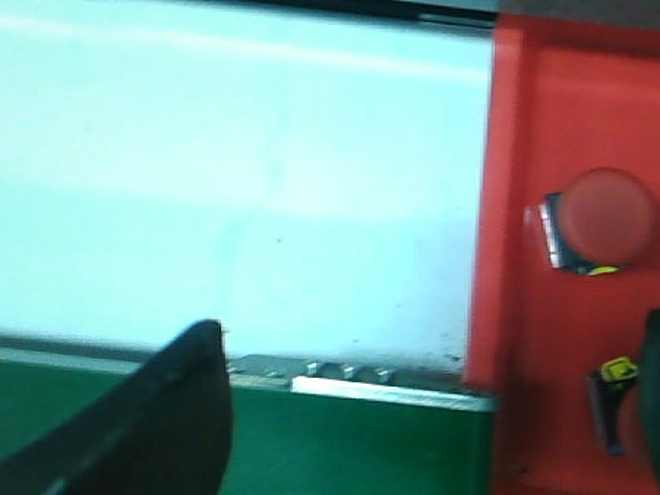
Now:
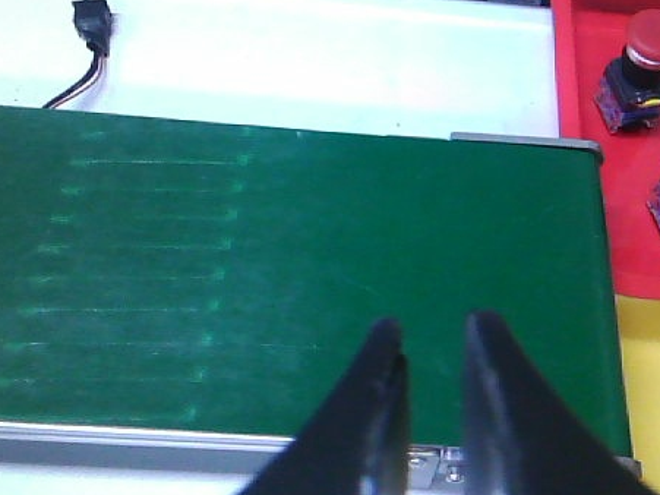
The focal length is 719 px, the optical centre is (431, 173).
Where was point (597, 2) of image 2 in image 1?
[567, 43]
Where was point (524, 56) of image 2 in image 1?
[453, 128]
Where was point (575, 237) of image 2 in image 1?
out of view
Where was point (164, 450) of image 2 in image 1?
out of view
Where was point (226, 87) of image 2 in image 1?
[53, 184]
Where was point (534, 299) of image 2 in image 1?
out of view
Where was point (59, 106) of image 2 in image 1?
out of view
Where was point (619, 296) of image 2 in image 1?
out of view
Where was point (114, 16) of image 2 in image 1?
out of view
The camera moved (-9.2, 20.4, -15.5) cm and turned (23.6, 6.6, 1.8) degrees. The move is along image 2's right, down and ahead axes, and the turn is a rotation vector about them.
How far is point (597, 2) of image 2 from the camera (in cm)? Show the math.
In image 1: (567, 43)
Lens distortion: small
Corrected for the turn = (567, 43) rotated by (-23.6, -6.6, -1.8) degrees = (483, 341)
Shift in y = 341 - 2 = 339 px
Pixels from centre = 341 - 173 = 168 px
Depth = (focal length * move down - pixels from centre * move ahead) / shift = (719 * 20.4 - 168 * (-15.5)) / 339 = (14667.6 - (-2604)) / 339 = 17271.6 / 339 = 50.9 cm
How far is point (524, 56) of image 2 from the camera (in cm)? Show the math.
In image 1: (453, 128)
Lens distortion: small
Corrected for the turn = (453, 128) rotated by (-23.6, -6.6, -1.8) degrees = (371, 436)
Shift in y = 436 - 56 = 380 px
Pixels from centre = 436 - 173 = 263 px
Depth = (focal length * move down - pixels from centre * move ahead) / shift = (719 * 20.4 - 263 * (-15.5)) / 380 = (14667.6 - (-4076.5)) / 380 = 18744.1 / 380 = 49.3 cm
